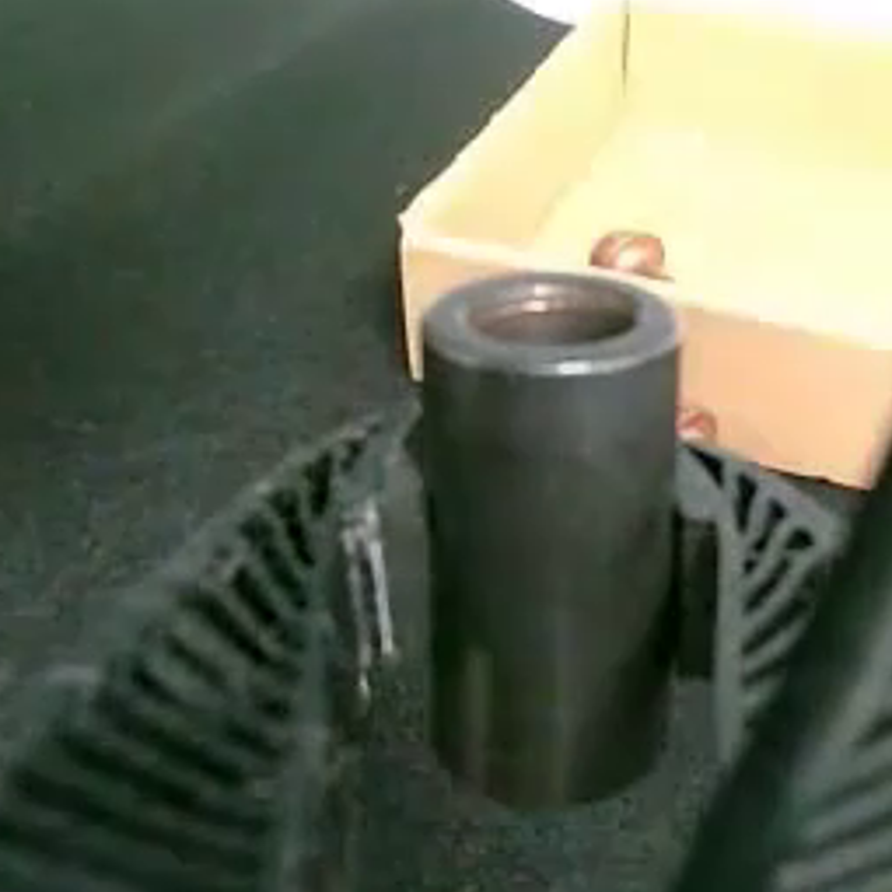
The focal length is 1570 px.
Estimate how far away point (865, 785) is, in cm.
8.9
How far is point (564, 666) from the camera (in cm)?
11.5
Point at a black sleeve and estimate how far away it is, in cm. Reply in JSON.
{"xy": [547, 519], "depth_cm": 11.0}
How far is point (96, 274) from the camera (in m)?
0.389
